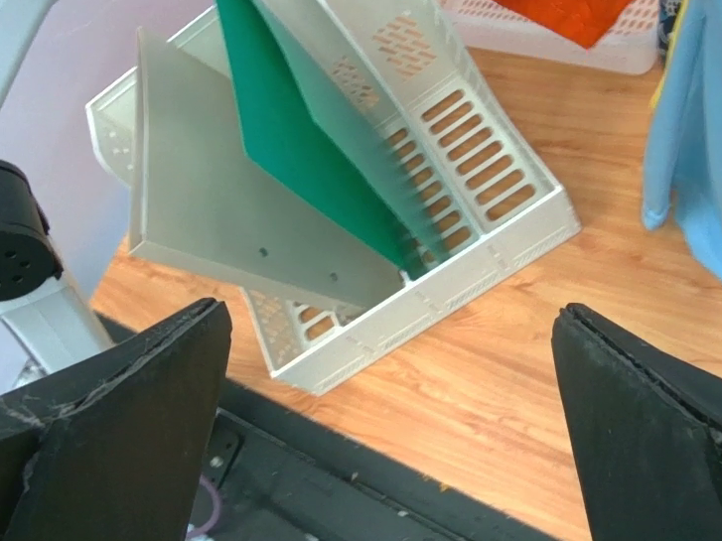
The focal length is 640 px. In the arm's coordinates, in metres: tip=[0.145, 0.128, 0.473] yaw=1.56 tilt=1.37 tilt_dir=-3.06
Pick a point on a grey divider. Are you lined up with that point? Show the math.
Grey divider: pixel (208, 214)
Spot straight below the gripper: (624, 491)
Gap right in the image: about -0.255 m
Gap up in the image: about 0.195 m
Image right, in the arm's axes = (cos(yaw), sin(yaw)) = (cos(1.56), sin(1.56)) = (0.011, 1.000)
Image up, in the arm's axes = (-sin(yaw), cos(yaw)) = (-1.000, 0.011)
Move = gap right * image right + gap up * image up = -0.255 * (0.011, 1.000) + 0.195 * (-1.000, 0.011) = (-0.198, -0.253) m
Goal = tip + move = (0.145, 0.128) + (-0.198, -0.253) = (-0.053, -0.125) m
Length of the move = sqrt((-0.198)^2 + (-0.253)^2) = 0.321 m
Lined up (within 0.02 m)? 0.321 >= 0.02, so no
